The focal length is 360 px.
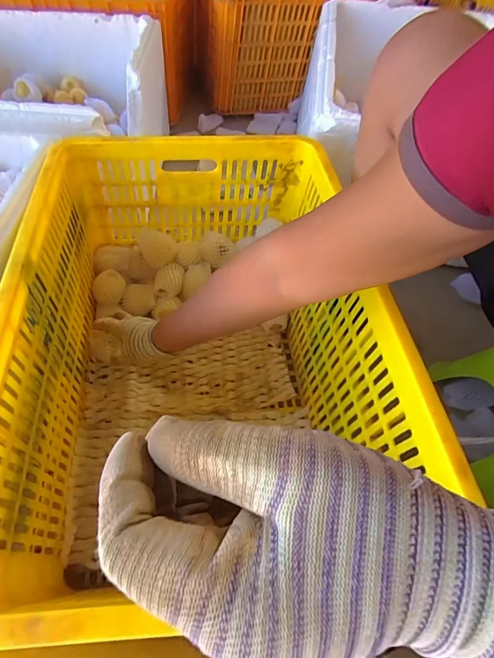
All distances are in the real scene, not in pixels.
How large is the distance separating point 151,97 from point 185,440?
3.446 ft

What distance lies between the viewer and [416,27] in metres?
0.431

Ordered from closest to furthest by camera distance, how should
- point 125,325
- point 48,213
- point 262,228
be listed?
point 48,213, point 125,325, point 262,228

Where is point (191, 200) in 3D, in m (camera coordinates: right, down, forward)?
(-0.103, -0.230, 0.623)

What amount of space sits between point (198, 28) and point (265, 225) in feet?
2.735

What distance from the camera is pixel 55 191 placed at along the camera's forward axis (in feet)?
1.546

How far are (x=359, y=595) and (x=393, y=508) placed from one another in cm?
2.6

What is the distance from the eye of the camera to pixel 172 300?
2.210 feet

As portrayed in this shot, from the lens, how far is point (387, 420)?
39.8cm

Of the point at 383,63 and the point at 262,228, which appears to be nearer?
the point at 383,63

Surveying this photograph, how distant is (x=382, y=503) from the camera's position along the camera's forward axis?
0.381 feet

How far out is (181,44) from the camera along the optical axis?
1027mm

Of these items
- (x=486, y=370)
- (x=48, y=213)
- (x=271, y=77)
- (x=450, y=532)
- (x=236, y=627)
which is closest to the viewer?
(x=236, y=627)

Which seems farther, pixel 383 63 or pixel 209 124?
pixel 209 124

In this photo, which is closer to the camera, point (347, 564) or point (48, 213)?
point (347, 564)

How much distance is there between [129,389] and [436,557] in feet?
1.847

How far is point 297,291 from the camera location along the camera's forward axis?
14.01 inches

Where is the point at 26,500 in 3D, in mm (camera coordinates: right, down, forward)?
(-240, 184, 366)

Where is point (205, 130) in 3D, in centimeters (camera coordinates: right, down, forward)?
(-13.5, -62.0, 108.4)

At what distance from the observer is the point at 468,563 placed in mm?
118

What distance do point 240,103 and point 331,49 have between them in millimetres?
409

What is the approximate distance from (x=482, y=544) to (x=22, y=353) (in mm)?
403

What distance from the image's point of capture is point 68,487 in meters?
0.487
